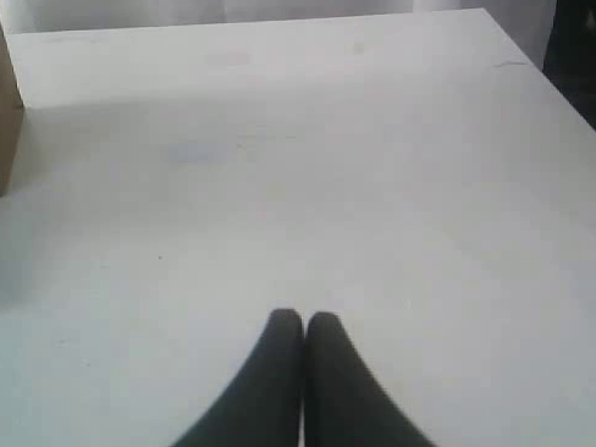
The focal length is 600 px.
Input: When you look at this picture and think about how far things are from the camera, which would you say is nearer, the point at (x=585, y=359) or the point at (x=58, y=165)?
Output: point at (x=585, y=359)
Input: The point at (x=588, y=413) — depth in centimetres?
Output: 28.2
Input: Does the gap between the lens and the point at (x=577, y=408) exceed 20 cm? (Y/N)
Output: Y
